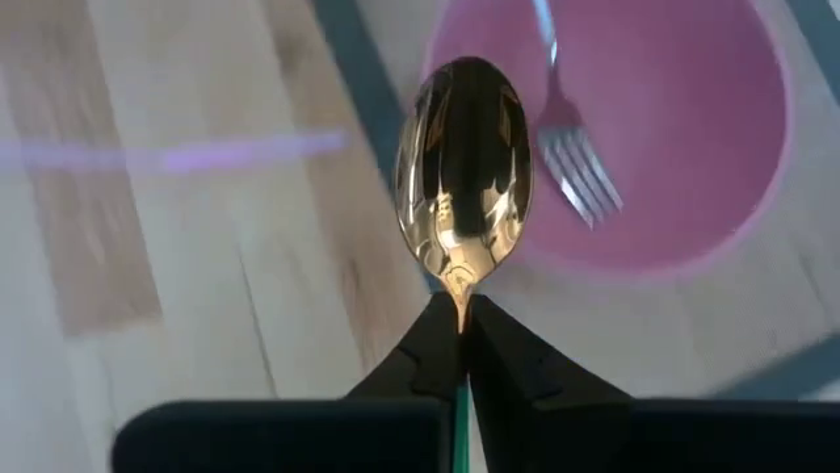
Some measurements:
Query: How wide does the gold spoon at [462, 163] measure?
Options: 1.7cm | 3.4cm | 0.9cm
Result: 3.4cm
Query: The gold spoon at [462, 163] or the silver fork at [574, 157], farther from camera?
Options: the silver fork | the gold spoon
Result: the silver fork
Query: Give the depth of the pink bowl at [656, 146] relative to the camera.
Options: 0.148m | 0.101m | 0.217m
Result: 0.217m
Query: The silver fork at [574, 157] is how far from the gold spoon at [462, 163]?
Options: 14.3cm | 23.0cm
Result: 14.3cm
